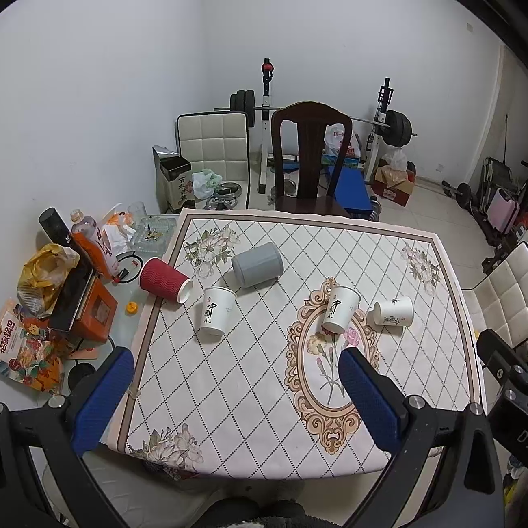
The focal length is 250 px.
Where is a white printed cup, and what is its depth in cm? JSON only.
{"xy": [216, 311], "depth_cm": 50.8}
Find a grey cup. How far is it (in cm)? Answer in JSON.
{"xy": [257, 265], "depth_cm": 55.4}
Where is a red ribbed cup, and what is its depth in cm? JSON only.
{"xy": [164, 280], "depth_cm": 54.9}
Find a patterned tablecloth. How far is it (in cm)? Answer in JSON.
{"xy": [257, 390], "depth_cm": 46.0}
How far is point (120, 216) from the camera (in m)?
0.72
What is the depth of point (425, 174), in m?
2.03
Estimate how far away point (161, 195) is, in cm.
118.8
